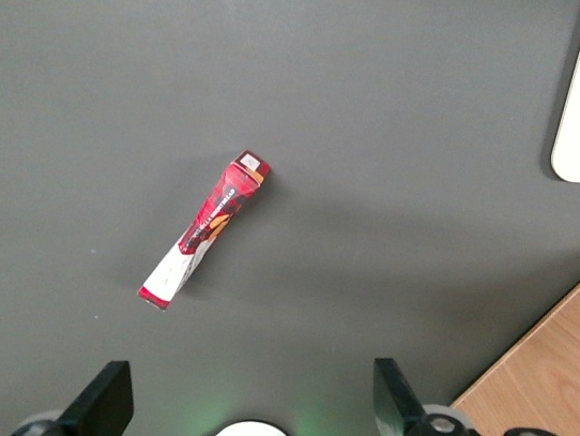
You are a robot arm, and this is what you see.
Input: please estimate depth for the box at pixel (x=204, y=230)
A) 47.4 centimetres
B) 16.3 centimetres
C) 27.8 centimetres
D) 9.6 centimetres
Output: A
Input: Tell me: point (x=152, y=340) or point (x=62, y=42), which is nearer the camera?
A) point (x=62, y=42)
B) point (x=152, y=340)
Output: A
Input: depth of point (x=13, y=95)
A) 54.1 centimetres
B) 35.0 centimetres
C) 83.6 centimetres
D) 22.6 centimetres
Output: A
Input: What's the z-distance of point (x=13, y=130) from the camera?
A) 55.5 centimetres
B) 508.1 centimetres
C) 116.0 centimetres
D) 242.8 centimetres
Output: A
